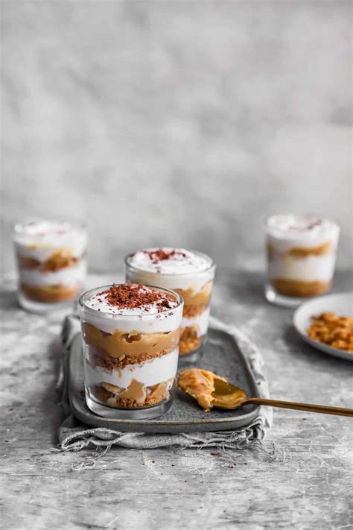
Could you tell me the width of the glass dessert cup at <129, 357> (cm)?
approx. 7.0 cm
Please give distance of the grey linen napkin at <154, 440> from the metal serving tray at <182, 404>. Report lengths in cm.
approx. 5.3 cm
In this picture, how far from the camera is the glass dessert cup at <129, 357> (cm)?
approx. 73.6 cm
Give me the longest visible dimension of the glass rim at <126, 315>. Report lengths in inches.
approx. 3.1 in
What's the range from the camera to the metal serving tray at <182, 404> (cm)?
approx. 78.2 cm
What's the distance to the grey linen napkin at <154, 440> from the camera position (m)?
approx. 0.738 m
